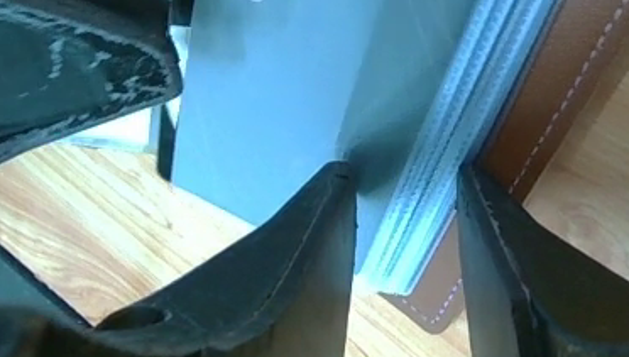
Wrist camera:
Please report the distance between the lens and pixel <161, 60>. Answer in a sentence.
Pixel <161, 60> appears at a camera distance of 13.2cm.
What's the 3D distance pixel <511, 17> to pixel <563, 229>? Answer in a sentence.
Going straight from pixel <511, 17> to pixel <563, 229> covers 4.8cm.
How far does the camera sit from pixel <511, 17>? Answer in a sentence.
Pixel <511, 17> lies at roughly 11.8cm from the camera.
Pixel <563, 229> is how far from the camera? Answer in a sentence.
The depth of pixel <563, 229> is 14.4cm.
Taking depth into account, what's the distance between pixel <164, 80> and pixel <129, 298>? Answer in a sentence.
The straight-line distance between pixel <164, 80> and pixel <129, 298> is 14.7cm.
